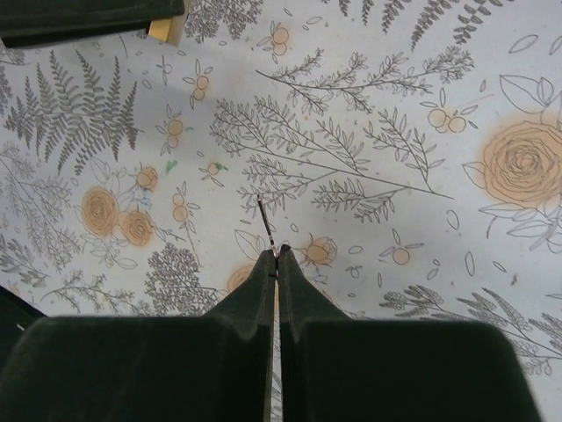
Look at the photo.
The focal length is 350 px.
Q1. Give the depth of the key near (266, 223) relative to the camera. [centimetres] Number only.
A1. 22.0

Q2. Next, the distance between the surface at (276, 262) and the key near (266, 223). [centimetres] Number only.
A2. 9.1

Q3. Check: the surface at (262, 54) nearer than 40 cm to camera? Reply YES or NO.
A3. YES.

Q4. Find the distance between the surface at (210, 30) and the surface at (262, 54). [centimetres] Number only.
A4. 4.3

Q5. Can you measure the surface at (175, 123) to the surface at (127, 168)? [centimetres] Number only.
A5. 5.4

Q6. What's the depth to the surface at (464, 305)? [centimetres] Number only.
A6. 18.3

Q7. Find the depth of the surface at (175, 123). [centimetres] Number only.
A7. 24.3

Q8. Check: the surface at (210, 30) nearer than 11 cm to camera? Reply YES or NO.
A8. NO.

